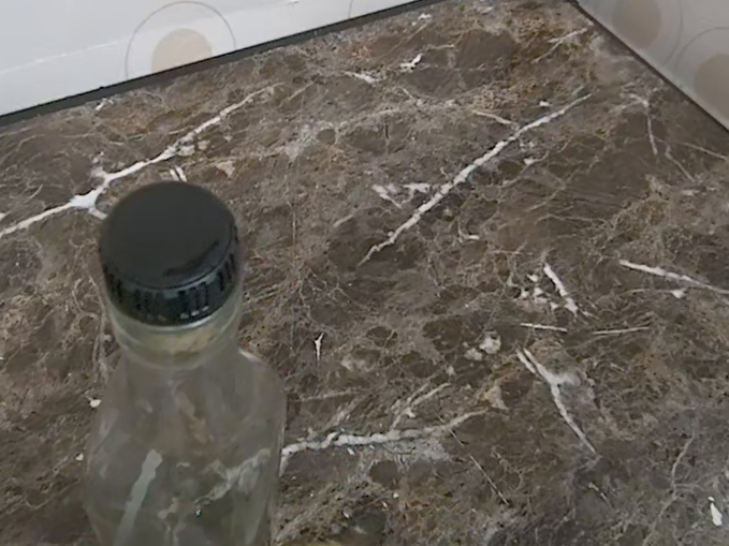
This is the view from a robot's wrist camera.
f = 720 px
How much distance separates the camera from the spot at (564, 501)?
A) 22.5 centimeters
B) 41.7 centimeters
B) 41.7 centimeters
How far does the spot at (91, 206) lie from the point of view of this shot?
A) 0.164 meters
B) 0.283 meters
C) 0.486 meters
C) 0.486 meters
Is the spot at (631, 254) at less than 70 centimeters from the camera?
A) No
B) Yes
B) Yes
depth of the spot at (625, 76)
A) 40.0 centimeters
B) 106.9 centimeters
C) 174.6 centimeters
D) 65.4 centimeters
D) 65.4 centimeters
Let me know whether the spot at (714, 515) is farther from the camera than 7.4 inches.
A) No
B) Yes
B) Yes
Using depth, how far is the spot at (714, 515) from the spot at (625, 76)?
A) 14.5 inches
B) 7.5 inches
A) 14.5 inches
